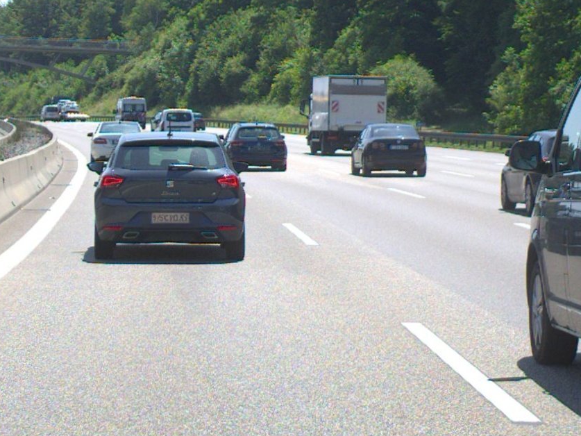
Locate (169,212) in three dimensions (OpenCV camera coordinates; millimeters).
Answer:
(-1255, -60, 24723)

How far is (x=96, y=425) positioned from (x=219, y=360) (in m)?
3.35

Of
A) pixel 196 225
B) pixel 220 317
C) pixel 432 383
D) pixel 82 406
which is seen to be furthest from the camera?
pixel 196 225

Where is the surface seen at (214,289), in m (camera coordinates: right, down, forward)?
(-0.71, 0.67, 22.26)

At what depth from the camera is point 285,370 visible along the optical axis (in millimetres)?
14987

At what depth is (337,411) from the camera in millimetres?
12863

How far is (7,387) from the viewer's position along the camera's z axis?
1393 cm

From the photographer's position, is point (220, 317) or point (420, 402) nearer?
point (420, 402)

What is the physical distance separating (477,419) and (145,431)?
1797 millimetres

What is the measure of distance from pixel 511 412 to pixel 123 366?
125 inches

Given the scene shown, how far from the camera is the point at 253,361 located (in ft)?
51.1

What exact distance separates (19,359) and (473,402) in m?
3.54

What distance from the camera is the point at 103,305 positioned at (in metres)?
20.1

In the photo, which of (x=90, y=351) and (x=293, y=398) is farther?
(x=90, y=351)

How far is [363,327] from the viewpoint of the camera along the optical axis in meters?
18.2

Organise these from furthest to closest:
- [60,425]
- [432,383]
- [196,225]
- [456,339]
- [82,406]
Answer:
1. [196,225]
2. [456,339]
3. [432,383]
4. [82,406]
5. [60,425]

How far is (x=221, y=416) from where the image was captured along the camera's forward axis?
1256 cm

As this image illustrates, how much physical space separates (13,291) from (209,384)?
309 inches

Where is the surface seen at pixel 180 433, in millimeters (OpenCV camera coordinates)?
(-561, 1089, 12114)

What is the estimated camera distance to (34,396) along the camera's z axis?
1347 centimetres

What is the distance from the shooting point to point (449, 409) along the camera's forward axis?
13.0 meters

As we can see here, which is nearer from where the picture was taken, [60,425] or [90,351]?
[60,425]

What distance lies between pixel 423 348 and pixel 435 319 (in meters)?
2.36
